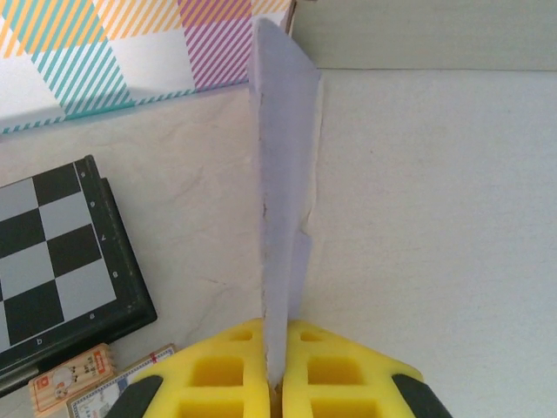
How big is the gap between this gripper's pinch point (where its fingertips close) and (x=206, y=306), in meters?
0.239

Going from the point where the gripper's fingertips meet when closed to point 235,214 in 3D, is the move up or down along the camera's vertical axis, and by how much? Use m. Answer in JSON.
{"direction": "up", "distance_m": 0.030}

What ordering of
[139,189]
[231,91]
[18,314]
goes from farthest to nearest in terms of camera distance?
[231,91], [139,189], [18,314]

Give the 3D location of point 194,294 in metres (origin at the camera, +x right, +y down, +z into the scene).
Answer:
(-0.075, 0.080, 0.322)

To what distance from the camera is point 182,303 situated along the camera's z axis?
31.7 cm

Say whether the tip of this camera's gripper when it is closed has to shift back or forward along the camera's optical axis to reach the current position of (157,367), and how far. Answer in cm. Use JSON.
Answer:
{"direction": "back", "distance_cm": 2.6}

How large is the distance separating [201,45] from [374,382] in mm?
463

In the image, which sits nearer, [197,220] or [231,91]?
[197,220]

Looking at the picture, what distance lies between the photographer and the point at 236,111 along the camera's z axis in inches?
17.73

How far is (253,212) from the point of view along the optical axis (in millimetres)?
370

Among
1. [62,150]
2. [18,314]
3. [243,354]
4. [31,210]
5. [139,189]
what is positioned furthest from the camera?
[62,150]

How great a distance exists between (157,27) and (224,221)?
0.247 m

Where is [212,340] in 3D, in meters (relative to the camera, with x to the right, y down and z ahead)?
(-0.014, 0.030, 0.077)

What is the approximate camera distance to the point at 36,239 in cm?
30.2

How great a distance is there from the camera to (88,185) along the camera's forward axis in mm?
333

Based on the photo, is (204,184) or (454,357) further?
(204,184)

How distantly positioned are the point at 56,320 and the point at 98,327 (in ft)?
0.113

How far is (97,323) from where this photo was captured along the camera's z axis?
0.267m

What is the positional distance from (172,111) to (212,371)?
0.428 metres

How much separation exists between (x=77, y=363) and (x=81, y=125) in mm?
293

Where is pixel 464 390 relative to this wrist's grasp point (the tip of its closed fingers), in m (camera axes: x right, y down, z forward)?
(0.090, 0.051, 0.068)

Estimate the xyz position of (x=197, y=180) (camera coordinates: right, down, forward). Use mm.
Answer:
(-87, -34, 390)

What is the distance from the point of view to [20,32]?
36.0cm

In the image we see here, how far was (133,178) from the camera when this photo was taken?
1.279ft

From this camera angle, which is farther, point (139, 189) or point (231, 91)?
point (231, 91)

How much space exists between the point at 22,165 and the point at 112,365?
27.0 centimetres

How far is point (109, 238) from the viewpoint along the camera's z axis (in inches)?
11.99
